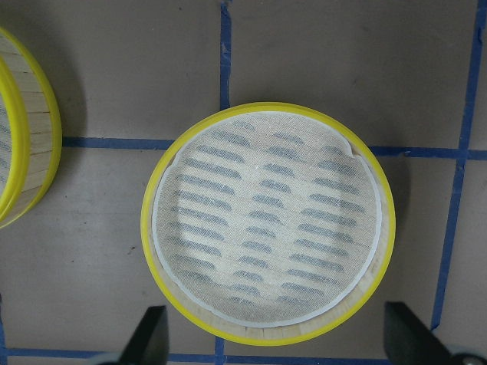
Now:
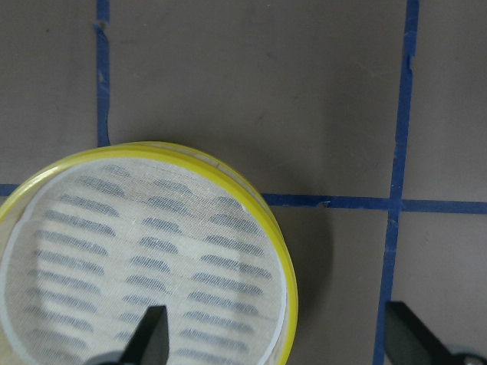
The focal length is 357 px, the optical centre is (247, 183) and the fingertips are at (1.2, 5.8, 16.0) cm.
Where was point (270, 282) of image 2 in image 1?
[364, 215]
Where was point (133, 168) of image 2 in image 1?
[259, 123]
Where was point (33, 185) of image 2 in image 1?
[183, 140]
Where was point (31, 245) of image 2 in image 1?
[174, 186]
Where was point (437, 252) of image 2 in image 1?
out of view
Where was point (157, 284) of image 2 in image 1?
[274, 217]
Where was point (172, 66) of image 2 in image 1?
[283, 38]
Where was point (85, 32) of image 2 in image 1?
[211, 10]
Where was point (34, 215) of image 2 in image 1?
[179, 162]
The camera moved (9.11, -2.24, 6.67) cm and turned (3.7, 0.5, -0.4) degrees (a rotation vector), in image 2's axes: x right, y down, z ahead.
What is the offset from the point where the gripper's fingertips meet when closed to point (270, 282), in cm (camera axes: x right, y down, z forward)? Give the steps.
Same point in image 1: (364, 215)
Lens distortion: small
Without the rotation = (364, 215) rotated by (-3.7, -0.5, 0.4) degrees = (361, 239)
Shift in x = 361 - 270 = 91 px
Pixels from centre = 361 - 247 = 114 px
Depth = (focal length · move right - pixels from centre · move ahead) / shift = (357 · 9.11 - 114 · 6.67) / 91 = (3252.27 - 760.38) / 91 = 2491.89 / 91 = 27.4 cm
Right of the camera = (x - centre x) · depth / focal length = (270 - 247) · 27.4 / 357 = 1.8 cm
Down from the camera = (y - centre y) · depth / focal length = (282 - 183) · 27.4 / 357 = 7.6 cm
Offset = (right, down, depth) - fingertips = (1.8, 7.6, 27.4) - (1.2, 5.8, 16.0) = (0.6, 1.8, 11.4) cm
Between the fingers? no
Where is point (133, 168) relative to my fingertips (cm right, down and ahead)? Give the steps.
Same point in image 1: (259, 123)
Lens distortion: small
Without the rotation = (259, 123) rotated by (-3.7, -0.5, 0.4) degrees = (256, 147)
Shift in x = 256 - 133 = 123 px
Pixels from centre = 256 - 247 = 9 px
Depth = (focal length · move right - pixels from centre · move ahead) / shift = (357 · 9.11 - 9 · 6.67) / 123 = (3252.27 - 60.03) / 123 = 3192.24 / 123 = 26.0 cm
Right of the camera = (x - centre x) · depth / focal length = (133 - 247) · 26.0 / 357 = -8.3 cm
Down from the camera = (y - centre y) · depth / focal length = (168 - 183) · 26.0 / 357 = -1.1 cm
Offset = (right, down, depth) - fingertips = (-8.3, -1.1, 26.0) - (1.2, 5.8, 16.0) = (-9.5, -6.9, 10.0) cm
Between the fingers? no
